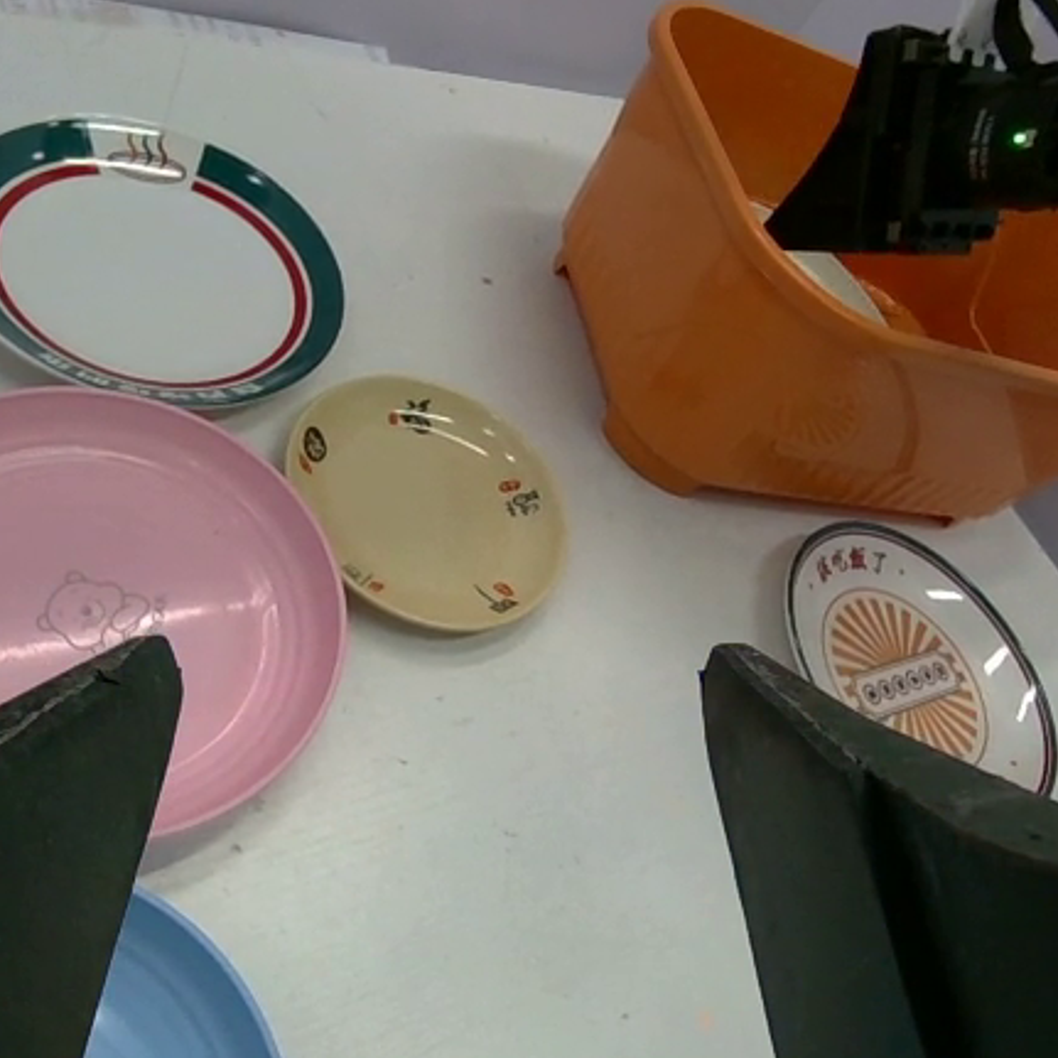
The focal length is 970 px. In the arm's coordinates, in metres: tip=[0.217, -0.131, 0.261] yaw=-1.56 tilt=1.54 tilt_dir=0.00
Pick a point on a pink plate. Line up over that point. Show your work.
Pink plate: at (47, 583)
Where the gripper would land: (154, 986)
Error right in the picture ~ -0.072 m
Error up in the picture ~ 0.150 m
Picture right, in the arm's axes = (cos(yaw), sin(yaw)) = (cos(-1.56), sin(-1.56)) = (0.011, -1.000)
Picture up, in the arm's axes = (-sin(yaw), cos(yaw)) = (1.000, 0.011)
Move = error right * picture right + error up * picture up = -0.072 * (0.011, -1.000) + 0.150 * (1.000, 0.011) = (0.149, 0.074) m
New position = tip + move = (0.217, -0.131) + (0.149, 0.074) = (0.366, -0.057) m
Length of the move = sqrt(0.149**2 + 0.074**2) = 0.166 m
Lined up already (within 0.02 m)? 0.166 >= 0.02, so no
